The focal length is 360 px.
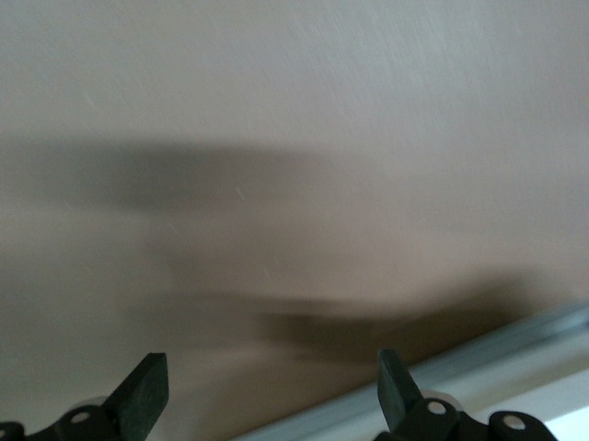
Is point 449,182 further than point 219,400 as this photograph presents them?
No

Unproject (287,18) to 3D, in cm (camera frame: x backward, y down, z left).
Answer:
(-15.1, -8.8, 0.4)

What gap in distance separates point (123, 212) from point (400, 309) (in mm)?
155

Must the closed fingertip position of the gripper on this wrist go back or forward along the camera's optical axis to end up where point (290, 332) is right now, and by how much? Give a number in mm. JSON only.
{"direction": "forward", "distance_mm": 37}

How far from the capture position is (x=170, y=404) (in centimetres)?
21.8

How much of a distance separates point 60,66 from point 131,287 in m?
0.110

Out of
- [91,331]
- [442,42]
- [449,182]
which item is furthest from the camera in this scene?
[91,331]

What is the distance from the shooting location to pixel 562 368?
0.580ft

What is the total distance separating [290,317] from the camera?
0.651 ft

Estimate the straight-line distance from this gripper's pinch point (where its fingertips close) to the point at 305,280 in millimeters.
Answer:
44

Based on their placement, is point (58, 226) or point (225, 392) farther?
point (225, 392)

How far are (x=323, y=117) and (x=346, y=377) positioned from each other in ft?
0.492

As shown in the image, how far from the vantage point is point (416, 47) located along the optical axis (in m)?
0.155

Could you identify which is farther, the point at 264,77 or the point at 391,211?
the point at 391,211

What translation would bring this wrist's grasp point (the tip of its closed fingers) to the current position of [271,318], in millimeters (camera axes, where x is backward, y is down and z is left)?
(-34, -10, 4)

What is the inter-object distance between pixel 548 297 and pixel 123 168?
23.5 cm

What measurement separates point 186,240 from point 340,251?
0.079 meters

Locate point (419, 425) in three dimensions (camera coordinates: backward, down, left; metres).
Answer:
(-0.096, 0.055, -0.033)

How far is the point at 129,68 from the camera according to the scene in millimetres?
156

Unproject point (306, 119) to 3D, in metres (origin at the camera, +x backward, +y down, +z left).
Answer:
(-0.164, -0.048, -0.004)

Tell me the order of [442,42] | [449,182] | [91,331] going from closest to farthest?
1. [442,42]
2. [449,182]
3. [91,331]

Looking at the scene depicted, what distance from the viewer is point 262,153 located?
16.9cm

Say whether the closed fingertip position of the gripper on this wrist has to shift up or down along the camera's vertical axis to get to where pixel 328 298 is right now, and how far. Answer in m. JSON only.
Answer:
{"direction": "up", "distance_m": 0.022}

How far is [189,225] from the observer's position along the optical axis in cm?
18.0

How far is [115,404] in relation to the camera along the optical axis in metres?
0.114

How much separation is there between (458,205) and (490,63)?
66 millimetres

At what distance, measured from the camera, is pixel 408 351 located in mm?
207
